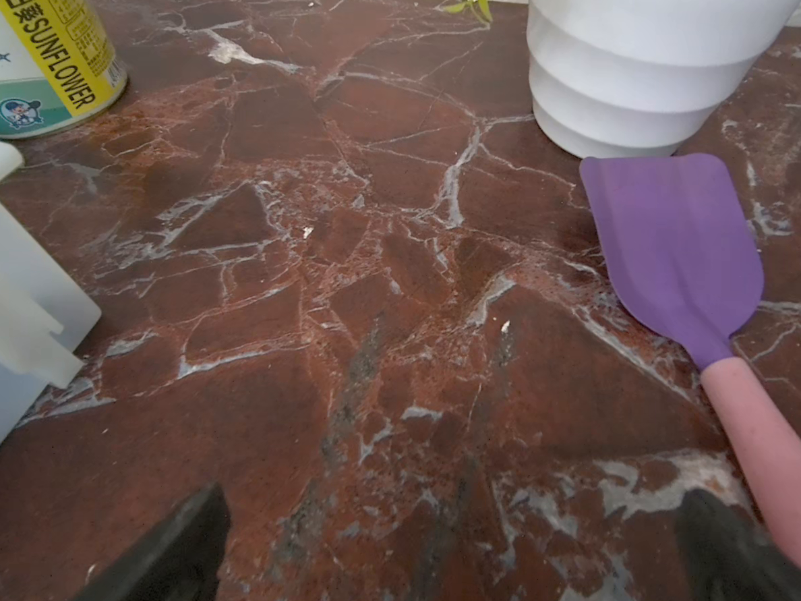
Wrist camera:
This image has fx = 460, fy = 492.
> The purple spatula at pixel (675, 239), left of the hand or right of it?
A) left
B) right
B)
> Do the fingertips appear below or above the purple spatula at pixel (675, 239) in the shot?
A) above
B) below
B)
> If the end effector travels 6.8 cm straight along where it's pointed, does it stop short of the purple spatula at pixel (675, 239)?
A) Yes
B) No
A)
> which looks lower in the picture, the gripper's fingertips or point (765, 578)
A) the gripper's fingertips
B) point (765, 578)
B)
